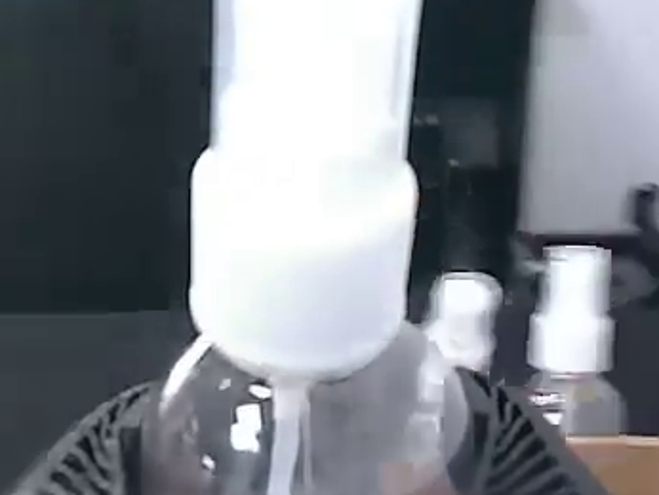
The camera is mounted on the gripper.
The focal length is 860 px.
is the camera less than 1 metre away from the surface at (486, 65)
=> No
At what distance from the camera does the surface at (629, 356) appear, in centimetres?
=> Depth: 47.9 centimetres.
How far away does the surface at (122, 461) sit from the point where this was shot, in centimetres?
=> Looks like 10.4 centimetres.
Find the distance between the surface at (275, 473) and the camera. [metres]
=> The camera is 0.095 metres from the surface at (275, 473).
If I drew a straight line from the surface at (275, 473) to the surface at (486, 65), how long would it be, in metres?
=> Roughly 1.996 metres in a straight line.
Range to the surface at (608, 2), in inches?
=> The surface at (608, 2) sits about 74.1 inches away.
